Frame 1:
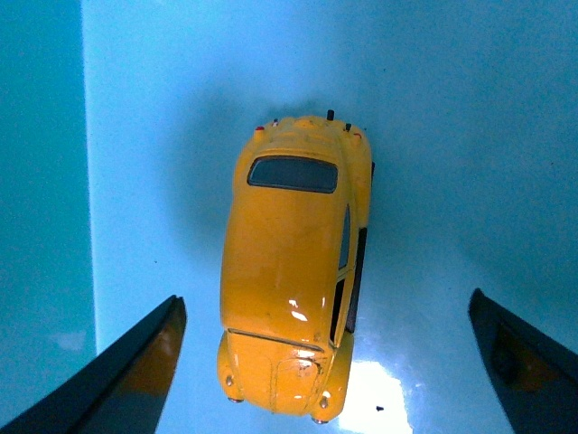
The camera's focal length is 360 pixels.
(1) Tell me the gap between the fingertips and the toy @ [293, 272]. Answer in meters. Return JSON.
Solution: {"value_m": 0.014}
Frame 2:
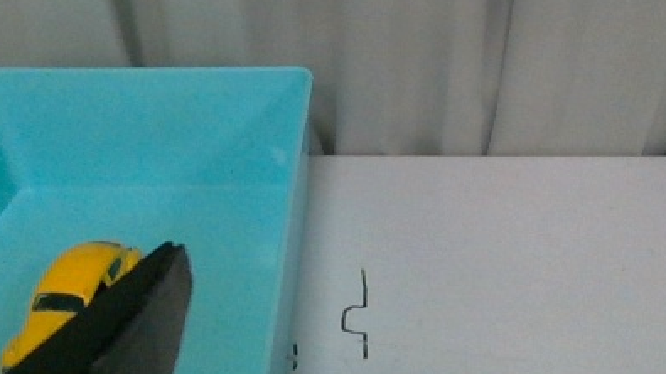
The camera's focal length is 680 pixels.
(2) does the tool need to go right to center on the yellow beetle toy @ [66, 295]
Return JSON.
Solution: {"value": false}
